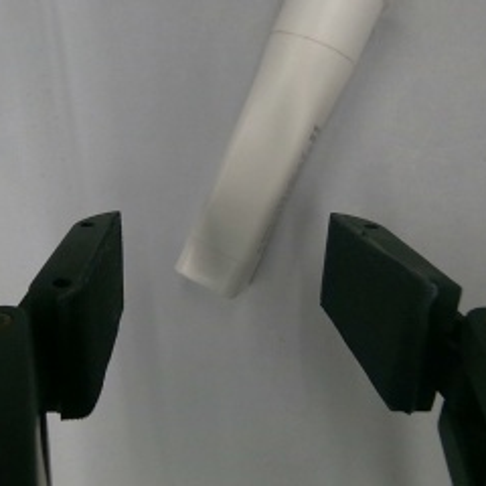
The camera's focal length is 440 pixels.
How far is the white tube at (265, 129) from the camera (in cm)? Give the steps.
Real size ≈ 2.0 cm
Endpoints: (240, 118), (308, 150)
Apparent size = √((308 - 240)² + (150 - 118)²) = 75 px
Distance = focal length × real size / apparent size = 440 × 2.0 / 75 = 11.7 cm
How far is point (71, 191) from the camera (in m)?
0.164
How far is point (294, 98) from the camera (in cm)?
11.3
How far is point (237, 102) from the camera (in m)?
0.141
